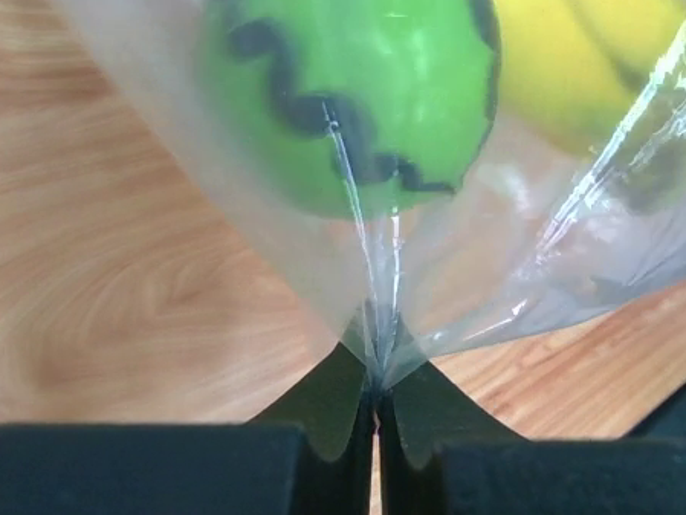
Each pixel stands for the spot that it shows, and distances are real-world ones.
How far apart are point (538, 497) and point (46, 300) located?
22.1 centimetres

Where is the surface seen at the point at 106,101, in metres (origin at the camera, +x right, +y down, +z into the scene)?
(-0.093, -0.062, 0.238)

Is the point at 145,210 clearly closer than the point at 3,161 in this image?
No

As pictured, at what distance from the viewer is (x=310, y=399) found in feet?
0.298

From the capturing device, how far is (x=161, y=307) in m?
0.238

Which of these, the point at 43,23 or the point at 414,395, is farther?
the point at 43,23

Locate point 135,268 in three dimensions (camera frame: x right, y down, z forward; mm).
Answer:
(-80, 4, 235)

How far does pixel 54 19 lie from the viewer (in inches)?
9.19

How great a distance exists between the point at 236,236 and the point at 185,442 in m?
0.227

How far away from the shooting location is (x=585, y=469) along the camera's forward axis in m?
0.032

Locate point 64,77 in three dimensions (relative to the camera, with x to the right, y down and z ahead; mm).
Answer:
(-106, -69, 233)

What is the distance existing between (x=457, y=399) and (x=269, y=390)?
0.569 feet

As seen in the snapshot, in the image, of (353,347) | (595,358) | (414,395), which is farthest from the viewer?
(595,358)

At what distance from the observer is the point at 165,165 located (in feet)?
0.808

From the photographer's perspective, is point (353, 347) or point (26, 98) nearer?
point (353, 347)

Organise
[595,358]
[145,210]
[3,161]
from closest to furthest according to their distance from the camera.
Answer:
1. [3,161]
2. [145,210]
3. [595,358]

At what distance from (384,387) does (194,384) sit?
0.160 meters

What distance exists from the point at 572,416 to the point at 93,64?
0.304 m

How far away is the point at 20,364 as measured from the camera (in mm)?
212

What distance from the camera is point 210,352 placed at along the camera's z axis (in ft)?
0.801

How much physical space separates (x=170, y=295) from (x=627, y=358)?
0.944 feet

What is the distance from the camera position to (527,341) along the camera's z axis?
13.04 inches

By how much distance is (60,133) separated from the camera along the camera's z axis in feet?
0.751
